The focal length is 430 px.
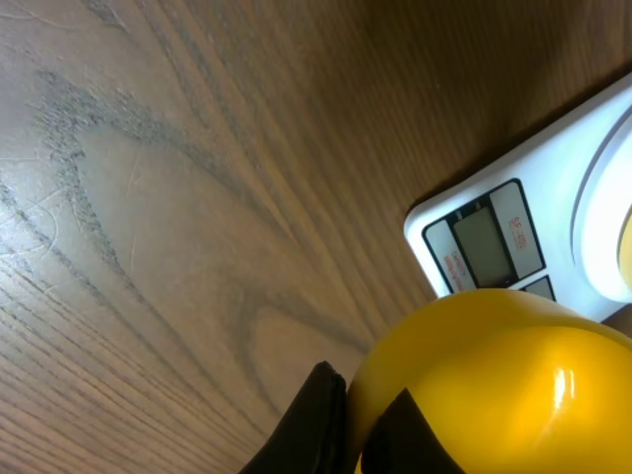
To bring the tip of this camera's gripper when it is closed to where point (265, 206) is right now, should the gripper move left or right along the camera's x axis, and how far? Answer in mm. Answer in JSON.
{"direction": "left", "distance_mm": 31}

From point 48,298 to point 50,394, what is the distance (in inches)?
2.16

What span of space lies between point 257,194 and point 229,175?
0.57 inches

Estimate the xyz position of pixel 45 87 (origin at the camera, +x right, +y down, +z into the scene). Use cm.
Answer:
(-9.4, -5.2, 15.8)

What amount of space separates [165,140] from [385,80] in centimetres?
9.5

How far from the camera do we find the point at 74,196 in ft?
0.579

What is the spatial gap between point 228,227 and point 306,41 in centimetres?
8.6

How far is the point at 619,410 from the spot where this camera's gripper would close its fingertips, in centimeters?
6.1

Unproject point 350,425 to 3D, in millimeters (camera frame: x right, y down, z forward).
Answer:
(6, 34, 76)

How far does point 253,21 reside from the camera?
6.41 inches

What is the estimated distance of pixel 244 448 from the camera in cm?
26.6

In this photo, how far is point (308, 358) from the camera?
0.246 metres

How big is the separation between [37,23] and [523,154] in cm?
20.0

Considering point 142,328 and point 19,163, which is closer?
point 19,163

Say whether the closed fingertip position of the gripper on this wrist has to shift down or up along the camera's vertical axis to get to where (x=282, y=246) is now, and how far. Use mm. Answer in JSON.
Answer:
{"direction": "up", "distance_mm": 29}

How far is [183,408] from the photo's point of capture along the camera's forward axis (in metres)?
0.240

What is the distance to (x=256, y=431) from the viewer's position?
26.2 cm

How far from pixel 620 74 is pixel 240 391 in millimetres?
271

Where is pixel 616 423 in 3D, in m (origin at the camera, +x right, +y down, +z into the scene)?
(0.069, 0.043, 0.091)

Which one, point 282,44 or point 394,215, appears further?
point 394,215

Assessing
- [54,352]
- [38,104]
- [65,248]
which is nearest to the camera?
[38,104]

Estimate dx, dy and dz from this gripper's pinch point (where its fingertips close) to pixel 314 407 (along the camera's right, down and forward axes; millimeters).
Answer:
(-8, -6, -24)

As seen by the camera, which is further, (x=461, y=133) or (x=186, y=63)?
(x=461, y=133)

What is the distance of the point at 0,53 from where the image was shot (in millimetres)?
151

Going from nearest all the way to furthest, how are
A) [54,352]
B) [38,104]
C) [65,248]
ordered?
[38,104]
[65,248]
[54,352]

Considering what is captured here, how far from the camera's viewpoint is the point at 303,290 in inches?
8.81

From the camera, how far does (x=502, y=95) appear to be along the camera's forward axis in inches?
7.92
